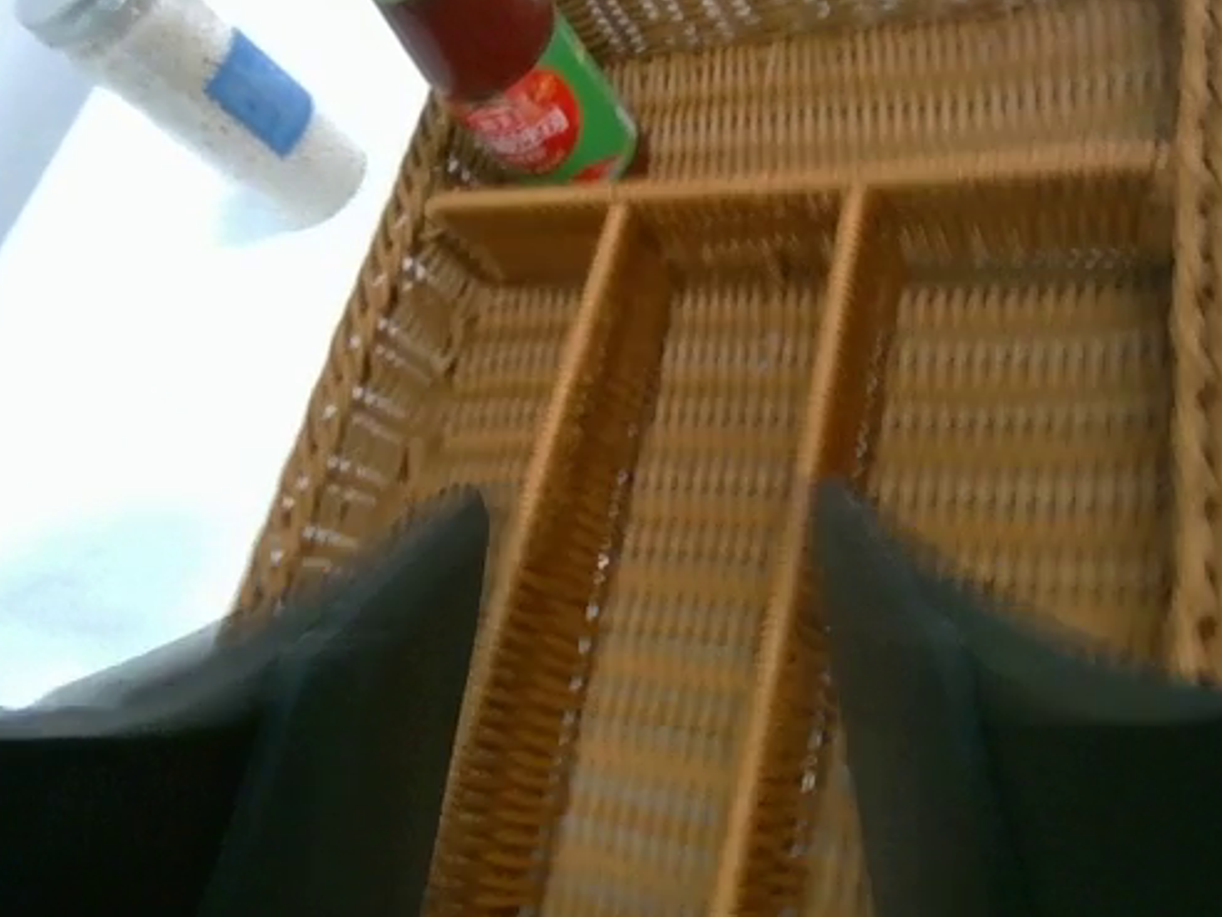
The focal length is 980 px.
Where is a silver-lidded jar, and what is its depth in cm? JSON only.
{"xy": [100, 1], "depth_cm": 38.3}
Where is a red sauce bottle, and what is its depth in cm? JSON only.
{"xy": [470, 13], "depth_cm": 31.4}
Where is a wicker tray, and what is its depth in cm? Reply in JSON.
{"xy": [930, 257], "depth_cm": 31.7}
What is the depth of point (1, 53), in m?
0.682
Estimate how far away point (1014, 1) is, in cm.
35.7
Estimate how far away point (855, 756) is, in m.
0.120
